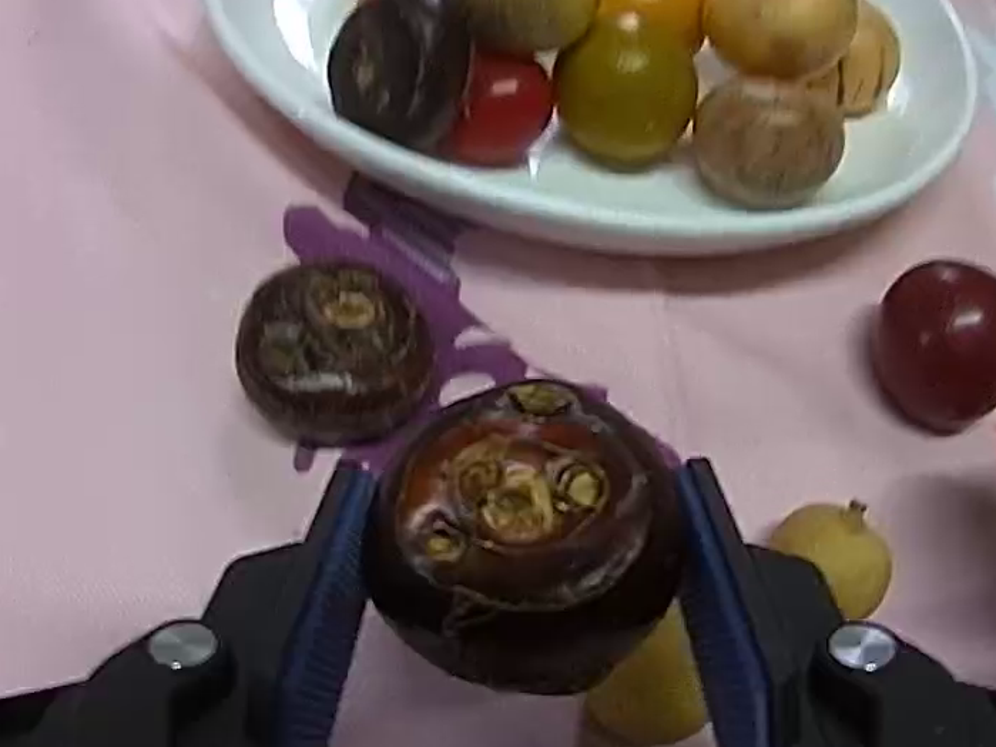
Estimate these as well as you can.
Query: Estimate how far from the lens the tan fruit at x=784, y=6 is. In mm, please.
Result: 225 mm
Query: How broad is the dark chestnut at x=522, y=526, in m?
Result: 0.039 m
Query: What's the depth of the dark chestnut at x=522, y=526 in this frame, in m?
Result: 0.102 m
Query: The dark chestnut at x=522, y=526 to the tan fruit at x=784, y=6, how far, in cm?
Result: 17.5 cm
